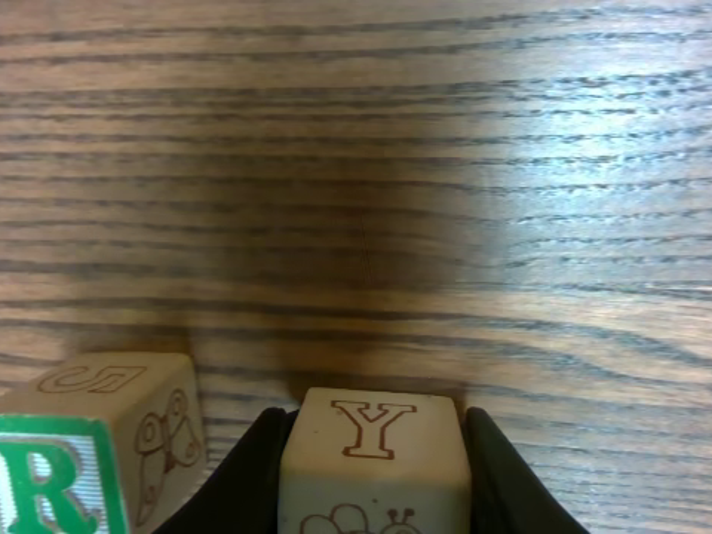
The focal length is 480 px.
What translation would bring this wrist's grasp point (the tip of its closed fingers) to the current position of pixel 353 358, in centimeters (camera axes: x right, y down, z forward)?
(-0.1, -1.4, 0.9)

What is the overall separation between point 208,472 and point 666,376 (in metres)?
0.102

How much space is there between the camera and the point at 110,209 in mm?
107

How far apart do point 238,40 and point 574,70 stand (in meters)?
0.064

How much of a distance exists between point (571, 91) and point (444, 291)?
44 millimetres

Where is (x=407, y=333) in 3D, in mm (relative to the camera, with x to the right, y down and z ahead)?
(11, 14, 101)

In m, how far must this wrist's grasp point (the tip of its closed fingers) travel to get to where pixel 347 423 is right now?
0.009

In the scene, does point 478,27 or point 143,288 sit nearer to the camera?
point 478,27

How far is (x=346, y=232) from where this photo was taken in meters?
0.099

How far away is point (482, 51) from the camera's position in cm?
8.8

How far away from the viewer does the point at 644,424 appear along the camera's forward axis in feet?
0.317

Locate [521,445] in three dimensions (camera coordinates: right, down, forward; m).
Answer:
(0.035, 0.038, 0.102)

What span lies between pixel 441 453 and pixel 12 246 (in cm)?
10.6

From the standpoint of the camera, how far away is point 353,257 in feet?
0.327

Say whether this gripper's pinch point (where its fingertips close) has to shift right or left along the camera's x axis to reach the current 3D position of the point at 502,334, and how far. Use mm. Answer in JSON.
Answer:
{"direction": "right", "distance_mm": 30}

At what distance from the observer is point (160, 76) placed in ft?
0.325

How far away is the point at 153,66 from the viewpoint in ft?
0.325

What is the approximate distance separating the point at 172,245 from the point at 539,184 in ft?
0.253

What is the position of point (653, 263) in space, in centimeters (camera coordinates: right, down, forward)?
(5.7, -0.1, 9.0)

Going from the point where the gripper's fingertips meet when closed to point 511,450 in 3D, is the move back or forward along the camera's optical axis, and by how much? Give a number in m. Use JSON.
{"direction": "back", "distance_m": 0.021}

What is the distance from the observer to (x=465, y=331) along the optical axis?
0.325 feet

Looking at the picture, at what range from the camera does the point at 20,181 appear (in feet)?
0.358

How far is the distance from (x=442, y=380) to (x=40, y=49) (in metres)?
0.111

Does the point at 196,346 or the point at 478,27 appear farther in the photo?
the point at 196,346
